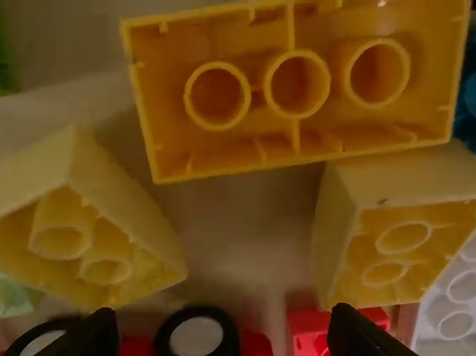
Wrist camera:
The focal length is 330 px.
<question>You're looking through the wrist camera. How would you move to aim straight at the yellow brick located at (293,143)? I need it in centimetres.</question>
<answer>Right 2 centimetres and up 5 centimetres</answer>
